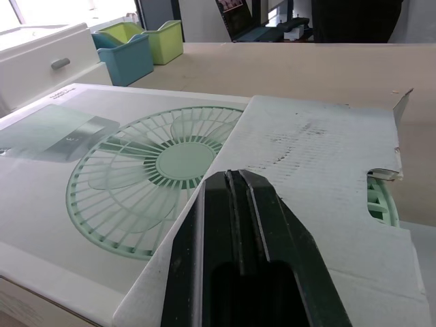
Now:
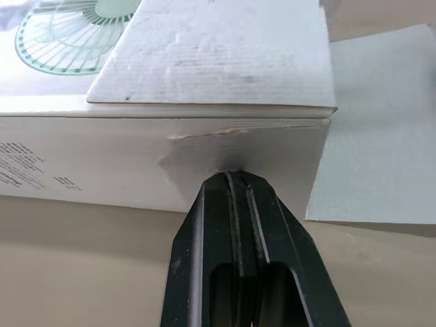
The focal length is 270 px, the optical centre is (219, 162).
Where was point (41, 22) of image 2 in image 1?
[102, 161]
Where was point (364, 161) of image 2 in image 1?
out of view
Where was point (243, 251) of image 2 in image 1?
on the gripper
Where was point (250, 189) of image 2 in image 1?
on the gripper
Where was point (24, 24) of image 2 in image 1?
[86, 159]
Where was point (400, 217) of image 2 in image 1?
out of view
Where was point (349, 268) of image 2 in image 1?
out of view
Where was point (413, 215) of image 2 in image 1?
out of view
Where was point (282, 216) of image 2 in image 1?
on the gripper
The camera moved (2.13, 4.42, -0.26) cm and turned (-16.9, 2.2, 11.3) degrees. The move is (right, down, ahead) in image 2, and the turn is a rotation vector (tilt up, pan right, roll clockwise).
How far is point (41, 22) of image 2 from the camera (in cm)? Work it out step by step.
Same point in image 1: (102, 161)
Lens distortion: small
Corrected for the turn = (102, 161) rotated by (16.9, -2.2, -11.3) degrees = (79, 105)
Disparity in y = 105 - 22 = 83 px
Pixels from centre = 105 - 162 = -57 px
Depth = (focal length * move down - pixels from centre * move ahead) / disparity = (270 * 4.42 - (-57) * (-0.26)) / 83 = (1193.4 - 14.82) / 83 = 1178.58 / 83 = 14.2 cm
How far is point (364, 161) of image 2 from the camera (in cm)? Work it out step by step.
Same point in image 1: out of view, so can't triangulate
Depth ~ 15.0 cm
